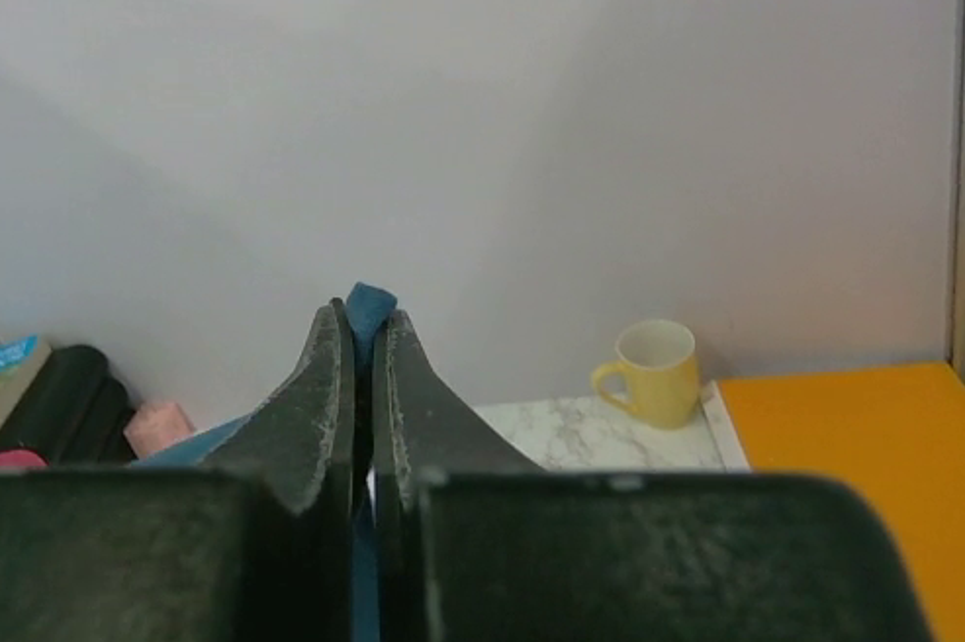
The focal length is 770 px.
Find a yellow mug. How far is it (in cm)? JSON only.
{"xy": [658, 363], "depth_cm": 86.5}
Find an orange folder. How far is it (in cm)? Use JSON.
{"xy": [901, 431], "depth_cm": 73.0}
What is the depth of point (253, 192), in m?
0.876
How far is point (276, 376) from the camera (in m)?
1.023
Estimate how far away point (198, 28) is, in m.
0.783
